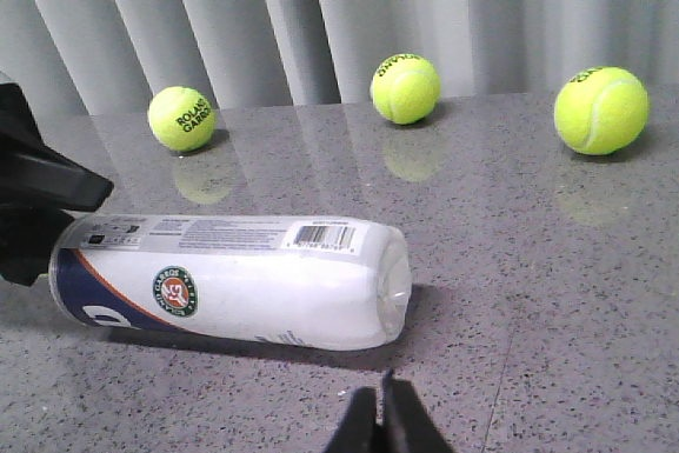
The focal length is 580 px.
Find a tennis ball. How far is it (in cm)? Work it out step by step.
Location: (603, 105)
Edge pixels: (601, 67), (601, 154)
Apparent size = 154 − 67 = 87 px
True size ≈ 6.3 cm
Depth = focal length × true size / apparent size = 580 × 6.3 / 87 = 42.0 cm
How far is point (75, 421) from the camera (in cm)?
32.7
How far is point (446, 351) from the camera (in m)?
0.32
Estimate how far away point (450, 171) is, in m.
0.49
